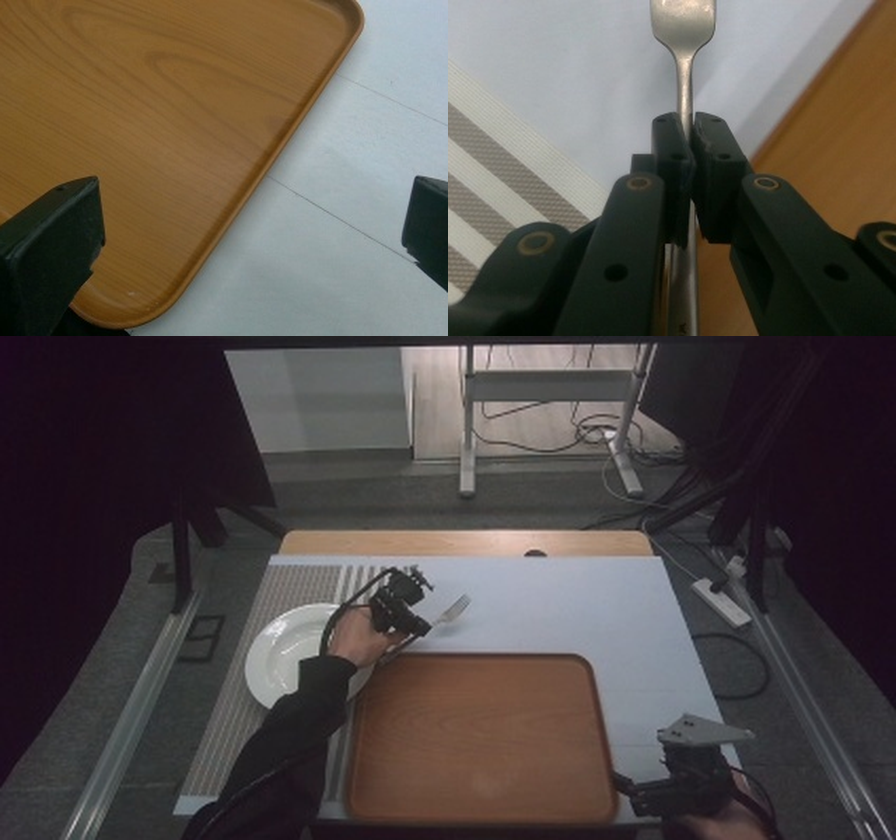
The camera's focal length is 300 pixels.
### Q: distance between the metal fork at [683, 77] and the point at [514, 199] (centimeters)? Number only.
8.9

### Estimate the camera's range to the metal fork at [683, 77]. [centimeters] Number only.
11.1

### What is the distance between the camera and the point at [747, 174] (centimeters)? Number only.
8.4

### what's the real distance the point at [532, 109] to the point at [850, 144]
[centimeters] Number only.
14.9

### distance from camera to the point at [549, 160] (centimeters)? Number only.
13.4

